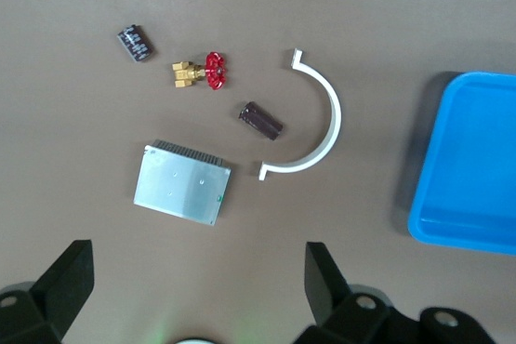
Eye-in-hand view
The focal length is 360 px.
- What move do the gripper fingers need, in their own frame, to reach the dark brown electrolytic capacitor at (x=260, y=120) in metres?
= right 0.067; up 0.037; forward 0.364
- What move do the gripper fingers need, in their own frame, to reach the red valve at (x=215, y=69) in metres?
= right 0.001; up 0.108; forward 0.335
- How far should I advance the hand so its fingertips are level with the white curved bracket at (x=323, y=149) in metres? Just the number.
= 0.361
